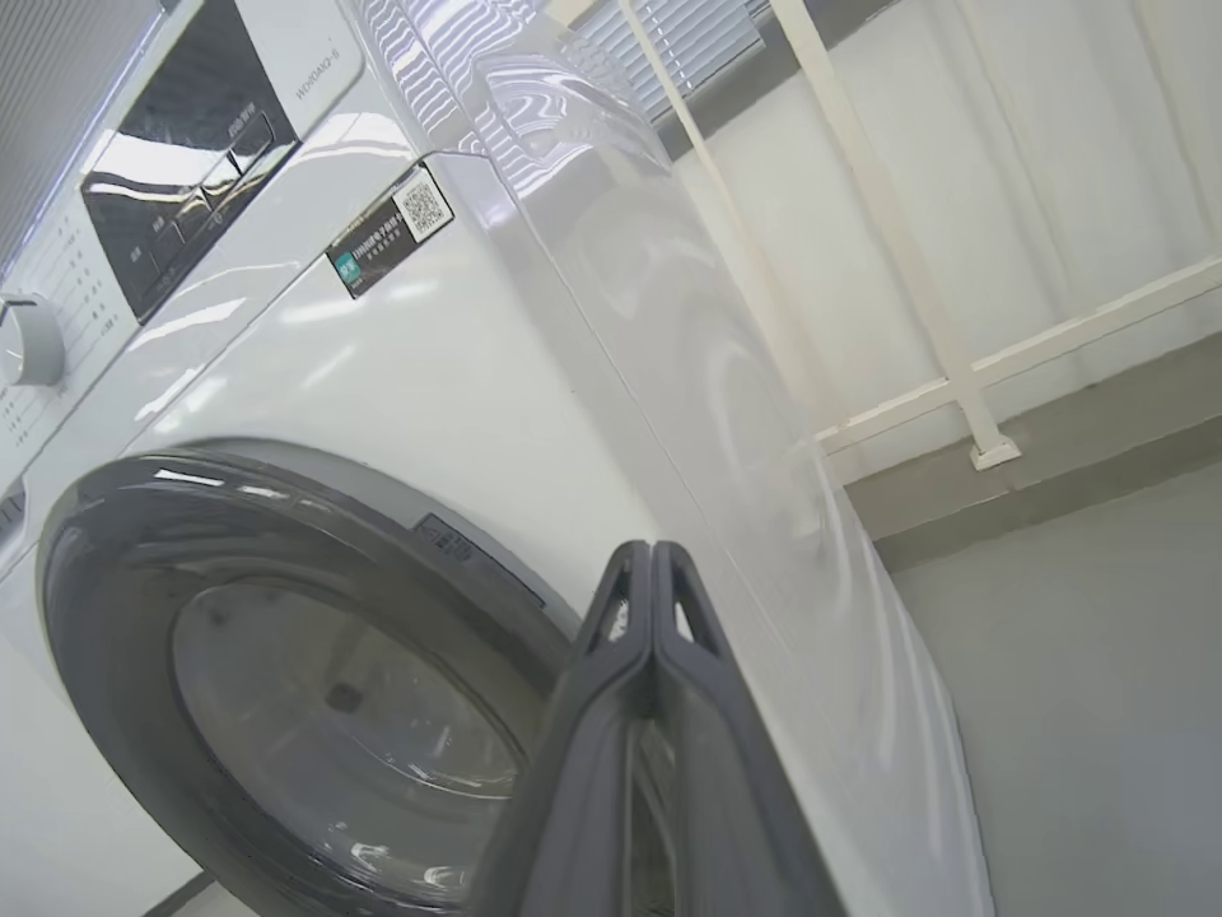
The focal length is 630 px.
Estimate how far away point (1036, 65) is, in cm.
81.1
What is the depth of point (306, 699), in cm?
44.0
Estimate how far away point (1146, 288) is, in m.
0.88
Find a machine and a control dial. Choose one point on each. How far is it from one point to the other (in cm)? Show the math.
Machine: at (364, 371), depth ~ 26.4 cm
Control dial: at (19, 322), depth ~ 31.2 cm
Difference in the image plane ~ 20.7 cm
Depth difference = 31.2 - 26.4 = 4.8 cm
Distance = sqrt(difference in the image plane**2 + depth difference**2) = sqrt(20.7**2 + 4.8**2) = 21.2 cm
